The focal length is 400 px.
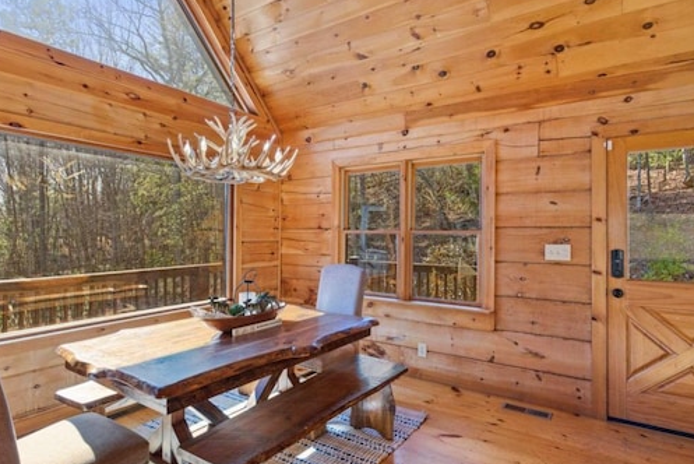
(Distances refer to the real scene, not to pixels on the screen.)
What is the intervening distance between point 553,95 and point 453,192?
1088 millimetres

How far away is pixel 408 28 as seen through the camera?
3178 millimetres

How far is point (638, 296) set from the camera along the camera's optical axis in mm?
2982

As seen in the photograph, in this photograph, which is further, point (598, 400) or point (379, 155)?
point (379, 155)

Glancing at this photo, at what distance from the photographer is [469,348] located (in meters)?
3.56

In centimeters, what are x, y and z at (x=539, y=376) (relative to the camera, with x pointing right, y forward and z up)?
(153, 328, -115)

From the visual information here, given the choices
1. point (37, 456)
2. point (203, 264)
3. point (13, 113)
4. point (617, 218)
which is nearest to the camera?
point (37, 456)

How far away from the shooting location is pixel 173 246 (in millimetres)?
3544

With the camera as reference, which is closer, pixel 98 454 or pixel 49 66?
pixel 98 454

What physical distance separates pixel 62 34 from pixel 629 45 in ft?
12.9

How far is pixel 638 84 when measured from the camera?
294 centimetres

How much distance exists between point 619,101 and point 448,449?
8.89 feet

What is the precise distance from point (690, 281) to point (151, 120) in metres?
4.21

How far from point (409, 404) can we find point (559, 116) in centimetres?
256

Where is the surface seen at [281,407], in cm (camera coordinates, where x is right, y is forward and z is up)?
(-35, 209, -92)

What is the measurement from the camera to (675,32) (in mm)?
2679

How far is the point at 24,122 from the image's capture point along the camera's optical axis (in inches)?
102

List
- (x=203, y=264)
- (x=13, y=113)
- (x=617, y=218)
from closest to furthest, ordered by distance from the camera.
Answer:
(x=13, y=113) < (x=617, y=218) < (x=203, y=264)

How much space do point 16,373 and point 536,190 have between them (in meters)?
4.00

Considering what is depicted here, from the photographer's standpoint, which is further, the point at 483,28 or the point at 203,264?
the point at 203,264

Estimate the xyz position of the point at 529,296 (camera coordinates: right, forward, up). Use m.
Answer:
(1.48, 3.35, -0.53)

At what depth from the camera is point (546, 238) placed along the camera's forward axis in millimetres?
3290

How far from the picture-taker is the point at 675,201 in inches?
114
